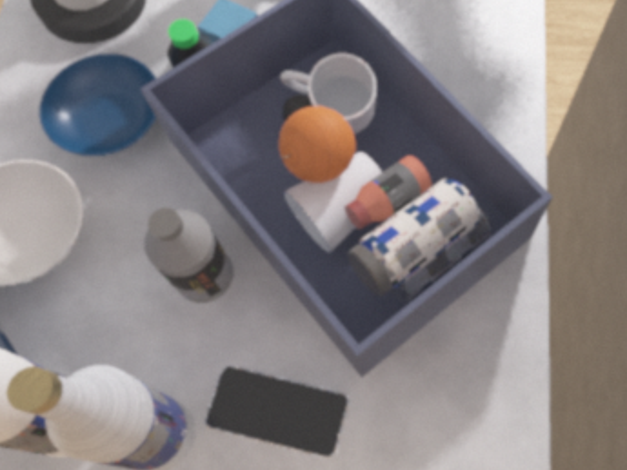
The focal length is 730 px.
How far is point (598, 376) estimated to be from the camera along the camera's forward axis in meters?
1.085

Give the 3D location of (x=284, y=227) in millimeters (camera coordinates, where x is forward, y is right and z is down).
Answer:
(874, -33, -9)

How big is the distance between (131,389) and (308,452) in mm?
227

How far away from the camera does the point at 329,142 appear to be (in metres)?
0.747

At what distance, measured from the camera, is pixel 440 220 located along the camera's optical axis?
736 millimetres

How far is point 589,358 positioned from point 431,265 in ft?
1.663

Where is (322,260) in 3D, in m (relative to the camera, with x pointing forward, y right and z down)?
(0.855, 0.011, 0.030)

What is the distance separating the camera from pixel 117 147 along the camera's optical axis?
0.922m

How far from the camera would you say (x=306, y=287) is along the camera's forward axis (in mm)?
722

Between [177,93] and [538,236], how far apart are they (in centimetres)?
45.3

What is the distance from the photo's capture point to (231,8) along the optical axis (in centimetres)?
93.4

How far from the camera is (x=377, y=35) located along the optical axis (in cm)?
84.1

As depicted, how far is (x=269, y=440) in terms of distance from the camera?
2.568 feet

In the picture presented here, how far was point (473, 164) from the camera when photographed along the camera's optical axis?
0.836 m

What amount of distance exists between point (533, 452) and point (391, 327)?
8.70 inches

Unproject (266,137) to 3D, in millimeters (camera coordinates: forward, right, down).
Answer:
(921, -58, -123)
